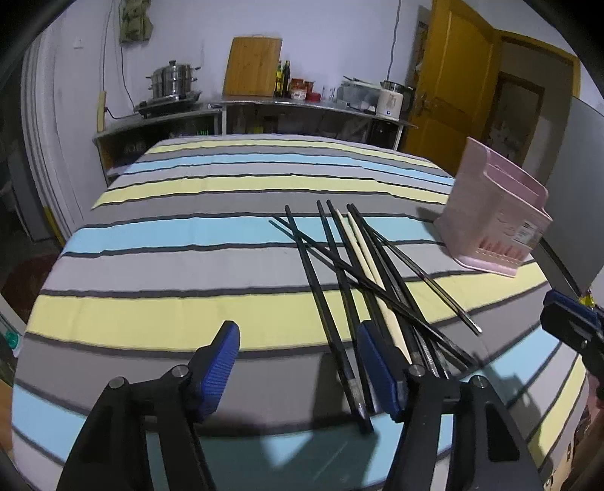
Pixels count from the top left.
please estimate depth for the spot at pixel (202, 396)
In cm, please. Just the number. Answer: 6
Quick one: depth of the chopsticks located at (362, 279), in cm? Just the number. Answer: 19
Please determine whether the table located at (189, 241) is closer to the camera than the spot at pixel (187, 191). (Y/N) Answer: Y
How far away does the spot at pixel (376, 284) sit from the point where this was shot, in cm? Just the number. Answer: 18
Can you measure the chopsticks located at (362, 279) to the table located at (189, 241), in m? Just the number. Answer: 0.16
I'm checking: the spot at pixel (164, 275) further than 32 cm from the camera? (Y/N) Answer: N
